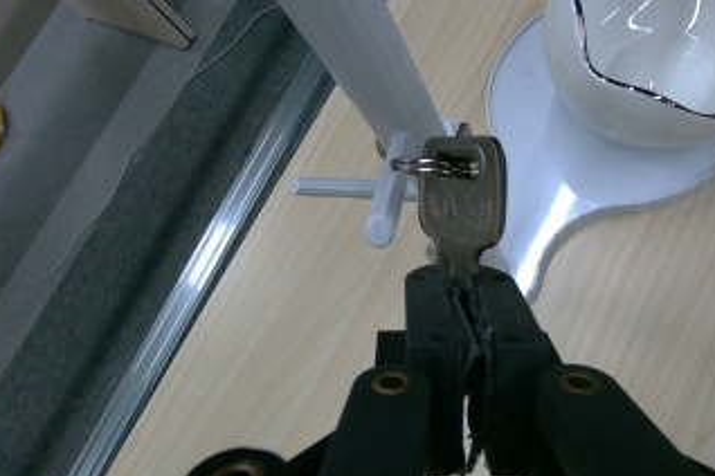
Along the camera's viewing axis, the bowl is 31.0cm out.
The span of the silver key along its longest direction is 3.1cm.
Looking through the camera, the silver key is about 10.8cm away.
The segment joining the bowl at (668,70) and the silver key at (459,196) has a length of 27.6cm.
